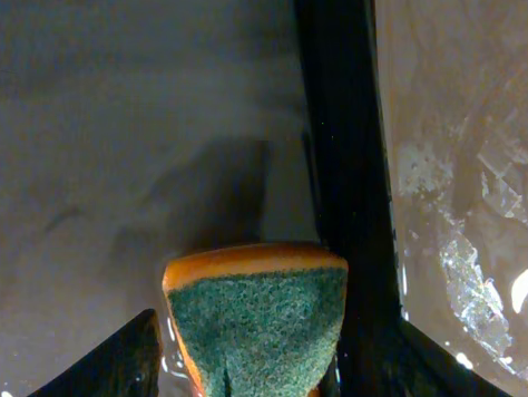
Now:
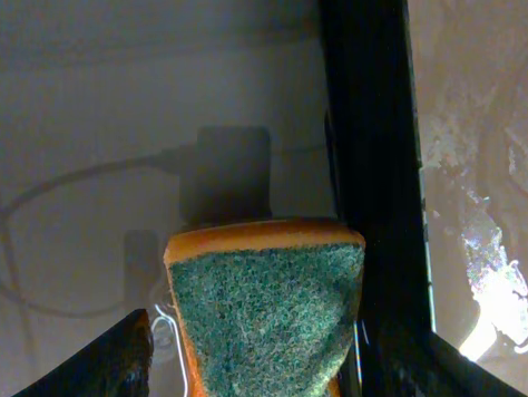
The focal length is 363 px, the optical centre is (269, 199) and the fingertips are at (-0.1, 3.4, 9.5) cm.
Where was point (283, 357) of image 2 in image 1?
[272, 373]
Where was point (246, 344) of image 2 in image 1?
[240, 360]
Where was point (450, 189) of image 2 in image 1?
[428, 211]
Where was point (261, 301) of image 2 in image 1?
[252, 322]
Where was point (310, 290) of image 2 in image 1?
[297, 311]
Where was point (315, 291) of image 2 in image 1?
[302, 312]
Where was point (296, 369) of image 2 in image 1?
[284, 385]
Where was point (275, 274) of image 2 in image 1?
[265, 297]
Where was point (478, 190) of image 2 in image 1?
[454, 212]
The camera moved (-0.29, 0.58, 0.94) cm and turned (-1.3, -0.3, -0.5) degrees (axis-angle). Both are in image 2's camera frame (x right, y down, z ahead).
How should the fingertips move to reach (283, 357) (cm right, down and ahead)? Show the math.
Match in image 1: (272, 373)
Lens distortion: small
Without the rotation = (272, 373) rotated by (1.3, 0.3, 0.5) degrees = (272, 363)
Disparity in x = 272 - 283 = -11 px
Pixels from centre = 272 - 269 = 3 px
Depth = (focal length * move right - pixels from centre * move ahead) / disparity = (363 * (-0.29) - 3 * 0.94) / (-11) = (-105.27 - 2.82) / (-11) = -108.09 / (-11) = 9.8 cm
Right of the camera = (x - centre x) * depth / focal length = (283 - 269) * 9.8 / 363 = 0.4 cm
Down from the camera = (y - centre y) * depth / focal length = (357 - 199) * 9.8 / 363 = 4.3 cm
Offset = (right, down, depth) - fingertips = (0.4, 4.3, 9.8) - (-0.1, 3.4, 9.5) = (0.5, 0.9, 0.3) cm
Is that point where the fingertips would close? yes
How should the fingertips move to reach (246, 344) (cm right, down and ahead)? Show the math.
Match in image 1: (240, 360)
Lens distortion: small
Without the rotation = (240, 360) rotated by (1.3, 0.3, 0.5) degrees = (241, 350)
Disparity in y = 350 - 344 = 6 px, too small to triangulate
Estimated depth ~ 9.0 cm
Right of the camera = (x - centre x) * depth / focal length = (246 - 269) * 9.0 / 363 = -0.6 cm
Down from the camera = (y - centre y) * depth / focal length = (344 - 199) * 9.0 / 363 = 3.6 cm
Offset = (right, down, depth) - fingertips = (-0.6, 3.6, 9.0) - (-0.1, 3.4, 9.5) = (-0.5, 0.2, -0.5) cm
Is that point where the fingertips would close? yes
